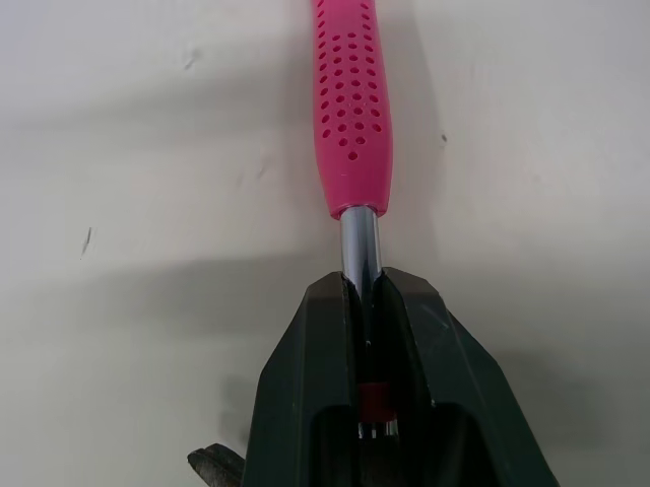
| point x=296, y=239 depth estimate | 11 cm |
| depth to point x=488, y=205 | 11 cm |
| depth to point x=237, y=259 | 11 cm |
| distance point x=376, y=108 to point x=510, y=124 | 5 cm |
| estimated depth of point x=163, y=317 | 11 cm |
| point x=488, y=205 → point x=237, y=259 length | 7 cm |
